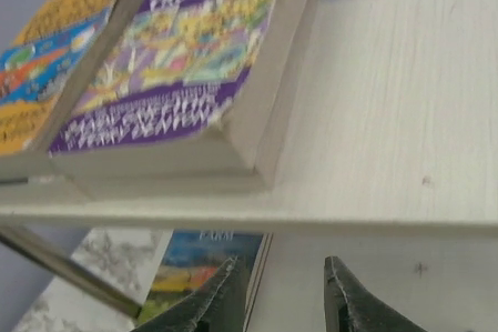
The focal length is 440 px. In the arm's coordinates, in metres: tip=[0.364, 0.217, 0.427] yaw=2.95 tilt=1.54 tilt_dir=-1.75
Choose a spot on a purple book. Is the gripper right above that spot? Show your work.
Purple book: at (178, 68)
Where the gripper would land: (322, 328)
Error right in the picture ≈ -0.068 m
Error up in the picture ≈ 0.145 m
Picture right, in the arm's axes = (cos(yaw), sin(yaw)) = (cos(2.95), sin(2.95)) = (-0.982, 0.190)
Picture up, in the arm's axes = (-sin(yaw), cos(yaw)) = (-0.190, -0.982)
Move = error right * picture right + error up * picture up = -0.068 * (-0.982, 0.190) + 0.145 * (-0.190, -0.982) = (0.039, -0.155) m
New position = tip + move = (0.364, 0.217) + (0.039, -0.155) = (0.403, 0.062) m
Length of the move = sqrt(0.039^2 + (-0.155)^2) = 0.160 m
Lined up (within 0.02 m)? 0.160 >= 0.02, so no
